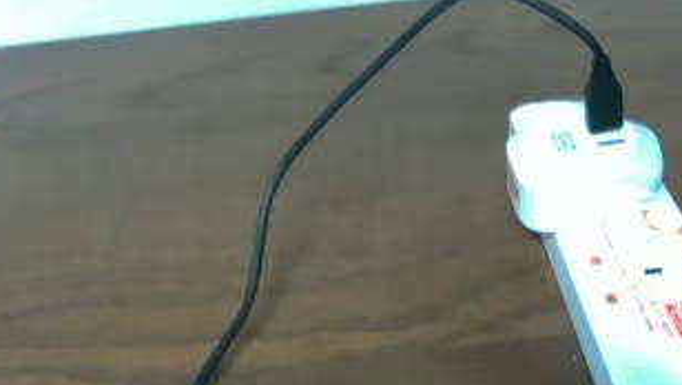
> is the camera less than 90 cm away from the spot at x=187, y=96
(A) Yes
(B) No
A
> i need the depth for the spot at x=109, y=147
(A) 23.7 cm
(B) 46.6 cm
B
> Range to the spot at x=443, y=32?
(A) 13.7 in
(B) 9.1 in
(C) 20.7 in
C
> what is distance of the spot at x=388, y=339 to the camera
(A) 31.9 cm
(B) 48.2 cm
A
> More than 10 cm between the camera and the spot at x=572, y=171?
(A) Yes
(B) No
A
